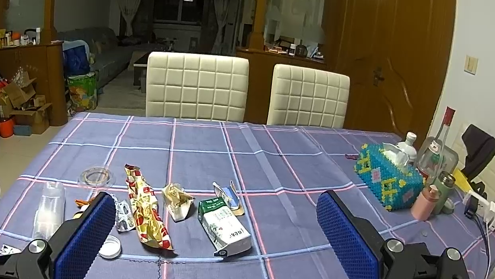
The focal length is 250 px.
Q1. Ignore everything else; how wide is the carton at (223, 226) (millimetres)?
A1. Roughly 56 mm.

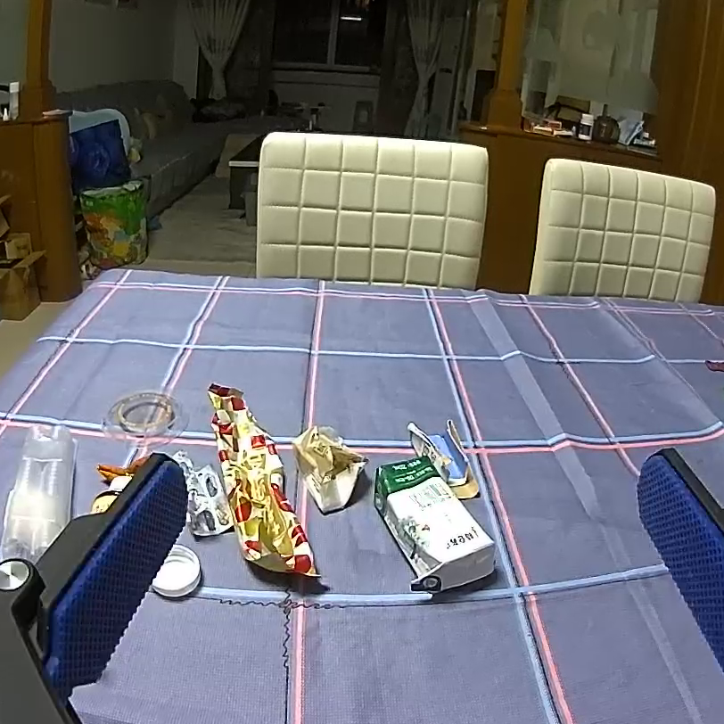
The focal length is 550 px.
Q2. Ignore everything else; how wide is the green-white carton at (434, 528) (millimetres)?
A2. Roughly 53 mm.

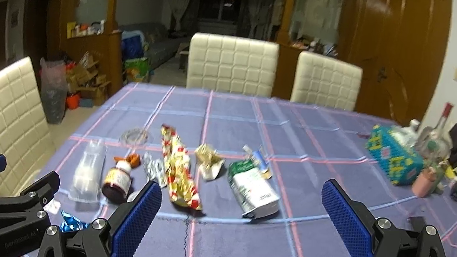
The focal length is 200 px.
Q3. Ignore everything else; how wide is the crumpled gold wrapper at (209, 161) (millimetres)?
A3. Roughly 68 mm.

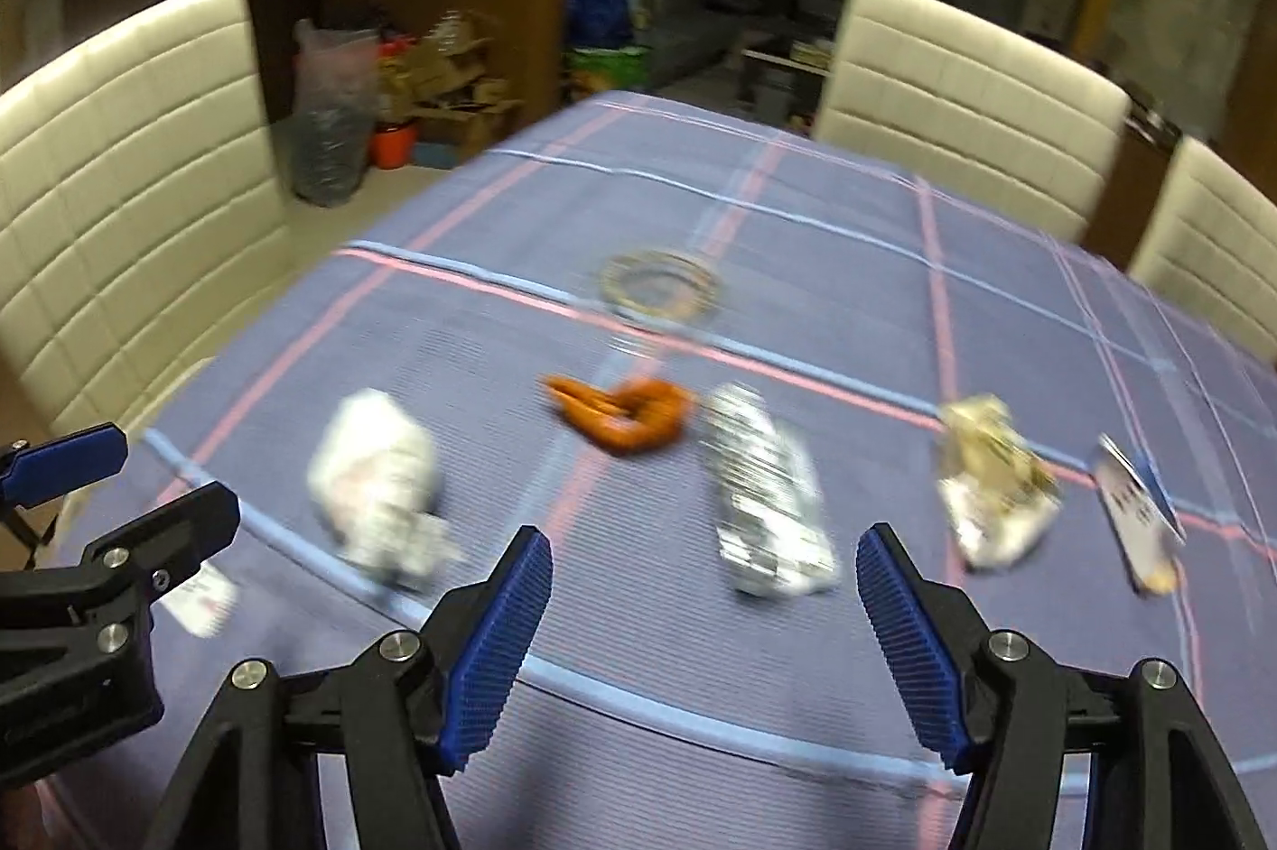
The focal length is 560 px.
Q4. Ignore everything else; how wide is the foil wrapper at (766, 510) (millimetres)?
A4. Roughly 38 mm.

